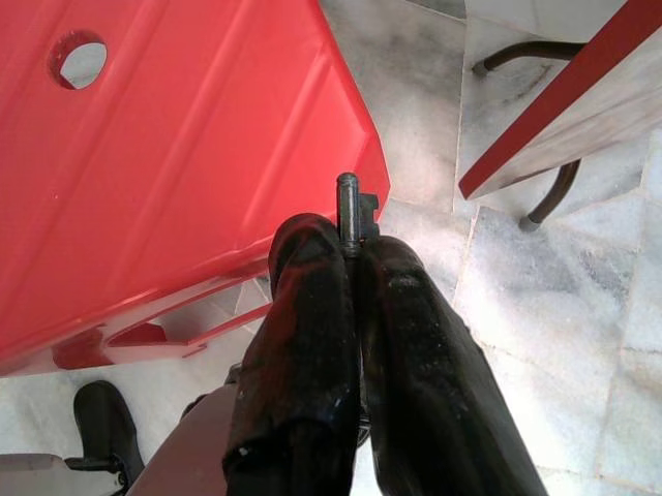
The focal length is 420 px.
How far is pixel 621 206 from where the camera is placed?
688 millimetres

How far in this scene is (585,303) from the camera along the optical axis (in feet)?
2.129

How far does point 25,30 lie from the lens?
0.743 ft

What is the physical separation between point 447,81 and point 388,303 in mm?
716

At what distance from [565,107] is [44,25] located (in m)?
0.303

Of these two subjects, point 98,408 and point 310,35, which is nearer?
point 310,35

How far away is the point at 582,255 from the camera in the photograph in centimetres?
66.7

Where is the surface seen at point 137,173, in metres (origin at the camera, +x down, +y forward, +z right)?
(-0.035, 0.219, -0.099)

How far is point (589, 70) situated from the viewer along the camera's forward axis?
23.2 centimetres

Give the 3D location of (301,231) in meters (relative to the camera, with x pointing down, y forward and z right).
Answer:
(-0.002, 0.088, -0.005)

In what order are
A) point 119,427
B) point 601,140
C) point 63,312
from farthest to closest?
point 119,427
point 601,140
point 63,312

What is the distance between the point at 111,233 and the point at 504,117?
2.158ft

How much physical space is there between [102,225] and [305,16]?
159mm

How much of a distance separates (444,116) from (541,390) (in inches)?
18.10

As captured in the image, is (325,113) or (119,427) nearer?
(325,113)

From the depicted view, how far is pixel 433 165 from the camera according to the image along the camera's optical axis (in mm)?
677

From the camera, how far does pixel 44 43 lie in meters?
0.226

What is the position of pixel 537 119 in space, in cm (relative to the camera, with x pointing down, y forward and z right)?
(-8.2, 28.3, 14.5)

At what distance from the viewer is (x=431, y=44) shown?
70.3 centimetres

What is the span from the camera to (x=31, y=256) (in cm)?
21.6

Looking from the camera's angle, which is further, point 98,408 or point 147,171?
point 98,408

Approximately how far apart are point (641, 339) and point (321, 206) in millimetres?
681

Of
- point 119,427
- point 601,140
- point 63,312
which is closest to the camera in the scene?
point 63,312
